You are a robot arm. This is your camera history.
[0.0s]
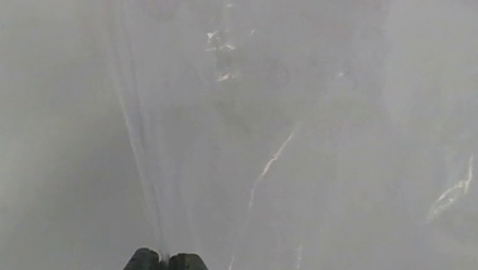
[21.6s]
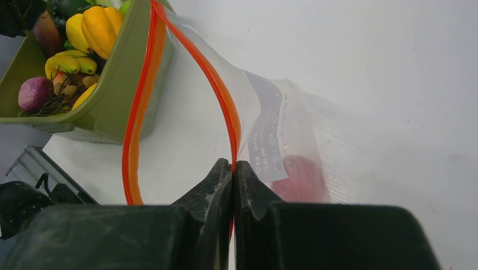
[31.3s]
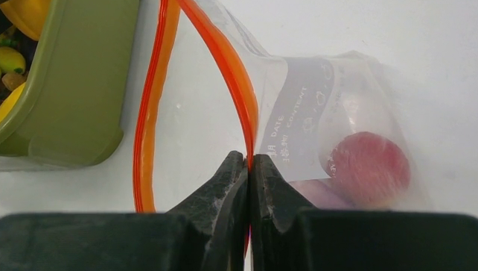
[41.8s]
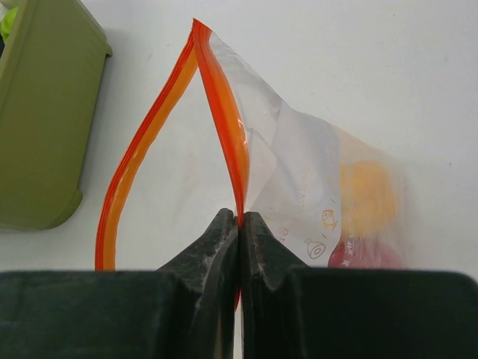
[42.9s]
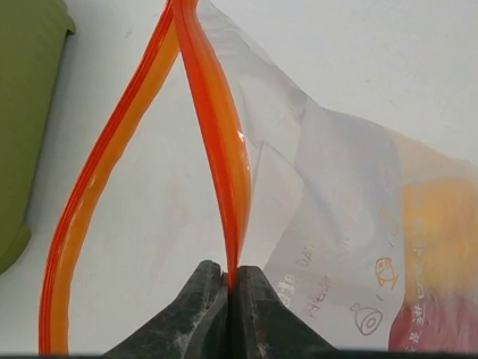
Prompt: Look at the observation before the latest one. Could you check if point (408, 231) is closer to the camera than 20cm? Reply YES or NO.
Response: NO

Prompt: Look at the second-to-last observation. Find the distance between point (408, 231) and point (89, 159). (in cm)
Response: roughly 42.6cm

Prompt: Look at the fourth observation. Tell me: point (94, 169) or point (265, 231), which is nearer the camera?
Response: point (265, 231)

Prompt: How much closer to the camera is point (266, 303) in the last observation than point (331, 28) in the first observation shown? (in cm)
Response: 13.9cm

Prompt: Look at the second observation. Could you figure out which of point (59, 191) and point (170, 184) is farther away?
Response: point (59, 191)

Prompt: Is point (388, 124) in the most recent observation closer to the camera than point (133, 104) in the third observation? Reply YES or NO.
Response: YES

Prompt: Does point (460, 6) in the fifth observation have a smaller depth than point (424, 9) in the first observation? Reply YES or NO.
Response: NO

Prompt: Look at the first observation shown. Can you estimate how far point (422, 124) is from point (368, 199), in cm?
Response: roughly 4.6cm

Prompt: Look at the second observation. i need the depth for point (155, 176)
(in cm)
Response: roughly 47.3cm

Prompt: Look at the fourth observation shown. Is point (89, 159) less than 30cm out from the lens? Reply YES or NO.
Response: NO

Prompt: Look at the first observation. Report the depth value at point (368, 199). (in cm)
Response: roughly 25.8cm

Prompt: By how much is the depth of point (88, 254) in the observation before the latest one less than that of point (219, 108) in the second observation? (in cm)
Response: 6.3cm

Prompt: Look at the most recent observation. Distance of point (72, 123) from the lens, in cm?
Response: roughly 51.2cm

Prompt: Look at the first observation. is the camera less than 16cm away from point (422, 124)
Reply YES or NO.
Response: NO

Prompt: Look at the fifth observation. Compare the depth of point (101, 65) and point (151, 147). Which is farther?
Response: point (101, 65)

